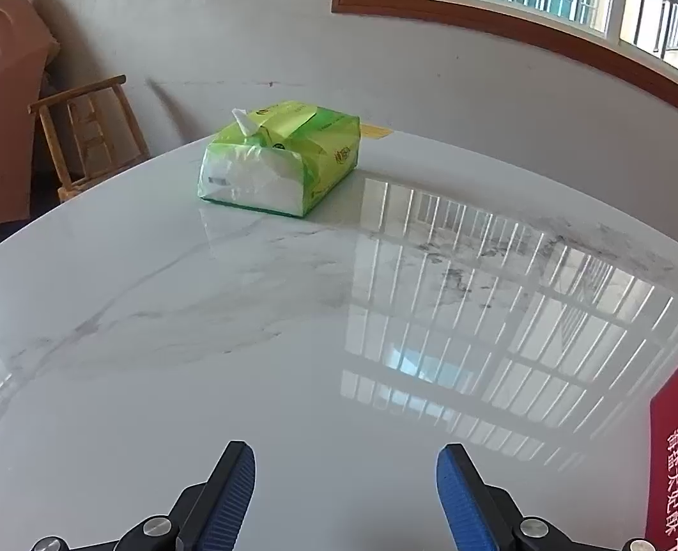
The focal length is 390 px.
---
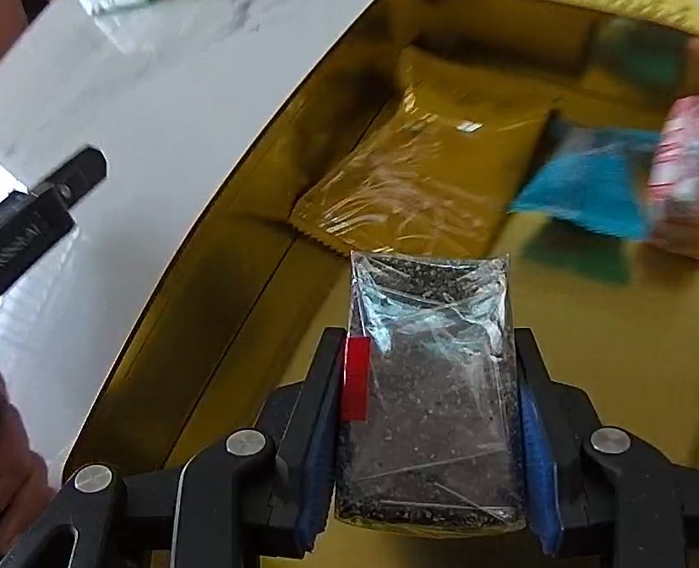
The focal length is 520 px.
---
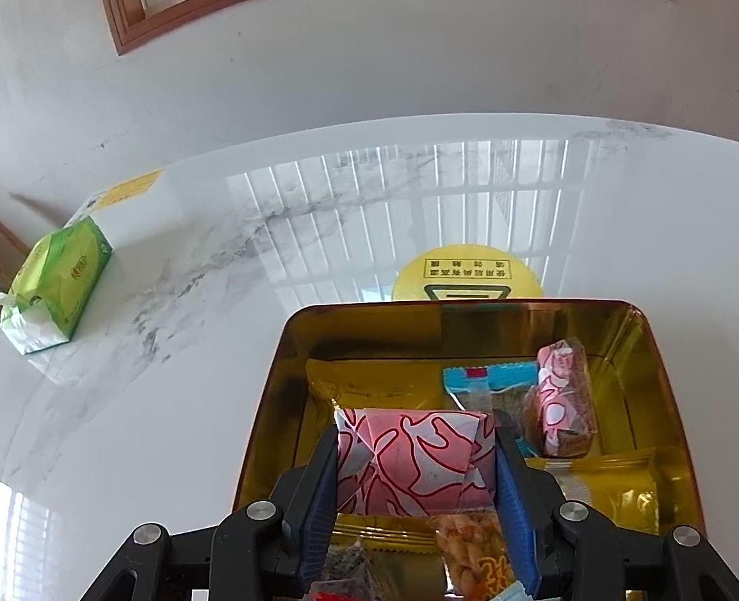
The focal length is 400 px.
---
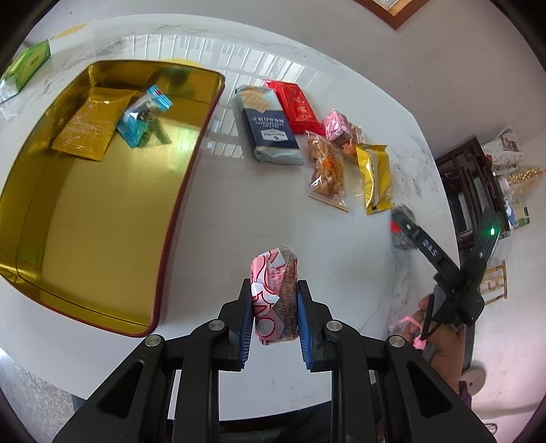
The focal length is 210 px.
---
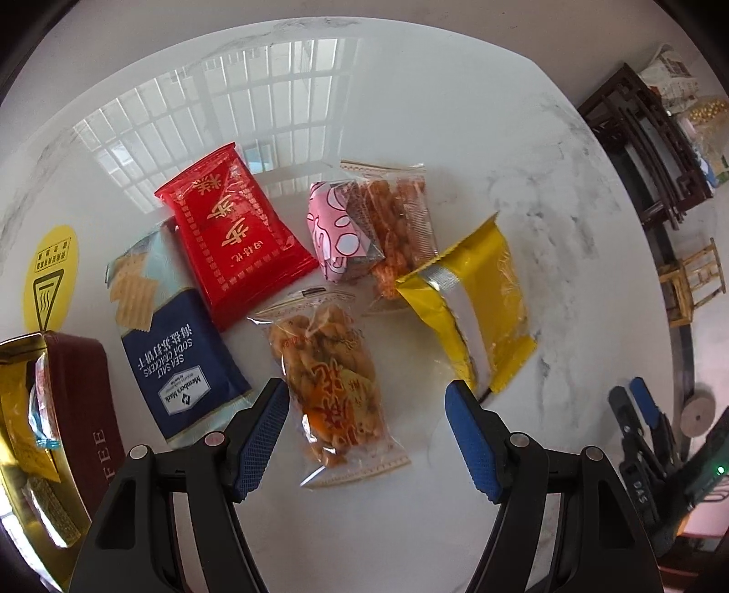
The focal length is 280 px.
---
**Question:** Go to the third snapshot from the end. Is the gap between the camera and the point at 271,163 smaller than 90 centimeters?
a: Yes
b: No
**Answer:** a

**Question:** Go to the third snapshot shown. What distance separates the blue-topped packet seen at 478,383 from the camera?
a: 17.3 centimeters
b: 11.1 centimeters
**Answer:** a

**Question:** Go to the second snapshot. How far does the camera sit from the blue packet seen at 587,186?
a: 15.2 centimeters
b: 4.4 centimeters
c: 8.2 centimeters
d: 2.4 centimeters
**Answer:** a

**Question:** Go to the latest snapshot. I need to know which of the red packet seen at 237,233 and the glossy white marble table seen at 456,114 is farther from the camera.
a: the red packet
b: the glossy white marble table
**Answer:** b

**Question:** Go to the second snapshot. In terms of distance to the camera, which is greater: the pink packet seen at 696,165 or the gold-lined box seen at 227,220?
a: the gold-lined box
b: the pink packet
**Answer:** a

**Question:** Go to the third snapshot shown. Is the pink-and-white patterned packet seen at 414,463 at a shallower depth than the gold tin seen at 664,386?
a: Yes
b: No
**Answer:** a

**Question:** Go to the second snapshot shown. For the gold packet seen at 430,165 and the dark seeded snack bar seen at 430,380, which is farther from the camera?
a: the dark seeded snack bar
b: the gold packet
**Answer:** b

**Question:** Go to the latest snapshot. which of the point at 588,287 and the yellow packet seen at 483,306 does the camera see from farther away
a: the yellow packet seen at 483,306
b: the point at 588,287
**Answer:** b

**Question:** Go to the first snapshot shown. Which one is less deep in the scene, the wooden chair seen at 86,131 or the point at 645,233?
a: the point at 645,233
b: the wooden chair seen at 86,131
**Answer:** a

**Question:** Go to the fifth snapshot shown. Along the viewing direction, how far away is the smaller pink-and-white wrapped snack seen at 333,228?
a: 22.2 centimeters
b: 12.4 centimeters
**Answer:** b

